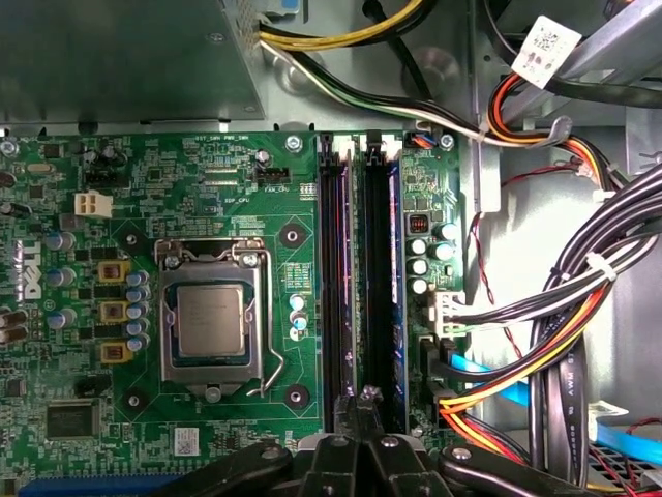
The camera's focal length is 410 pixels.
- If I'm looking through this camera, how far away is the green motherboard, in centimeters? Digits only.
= 19.3
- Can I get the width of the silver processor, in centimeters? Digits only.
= 2.9
